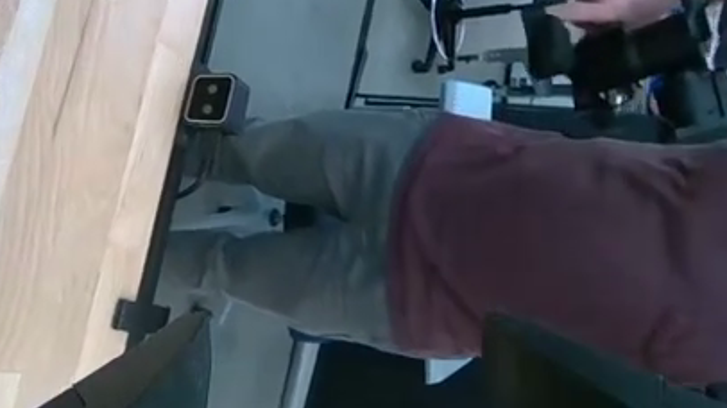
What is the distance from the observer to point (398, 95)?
283.2 cm

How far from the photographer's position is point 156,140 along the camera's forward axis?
0.483 m

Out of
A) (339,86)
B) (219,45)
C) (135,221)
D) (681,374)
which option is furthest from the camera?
(339,86)

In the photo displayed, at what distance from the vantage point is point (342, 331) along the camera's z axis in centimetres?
90.3

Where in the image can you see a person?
[568, 231]

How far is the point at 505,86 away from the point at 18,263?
3837mm

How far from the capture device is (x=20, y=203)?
0.372 meters

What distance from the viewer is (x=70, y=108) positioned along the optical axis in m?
0.403

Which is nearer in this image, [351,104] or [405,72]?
[351,104]

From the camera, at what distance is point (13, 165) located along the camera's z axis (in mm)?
365

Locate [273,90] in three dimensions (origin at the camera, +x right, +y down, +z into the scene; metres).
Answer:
(-0.316, -0.391, 1.992)

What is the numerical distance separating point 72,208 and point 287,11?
68.80 inches

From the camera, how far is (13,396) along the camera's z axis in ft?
1.228

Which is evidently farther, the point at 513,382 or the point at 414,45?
the point at 414,45

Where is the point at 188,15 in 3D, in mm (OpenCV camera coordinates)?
(-156, -169, 507)

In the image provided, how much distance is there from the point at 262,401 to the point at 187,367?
228.4 centimetres

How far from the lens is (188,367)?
0.086m

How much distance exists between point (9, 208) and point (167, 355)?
0.354 metres
